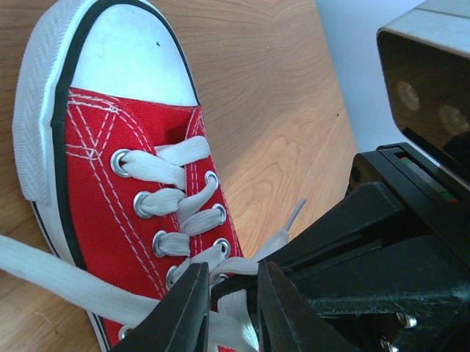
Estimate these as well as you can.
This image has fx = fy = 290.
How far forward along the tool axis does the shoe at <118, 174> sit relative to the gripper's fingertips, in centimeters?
1.6 cm

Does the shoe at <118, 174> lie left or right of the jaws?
Left

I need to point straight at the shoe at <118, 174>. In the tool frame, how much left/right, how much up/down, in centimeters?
Left by 3.9 cm, then up by 3.1 cm

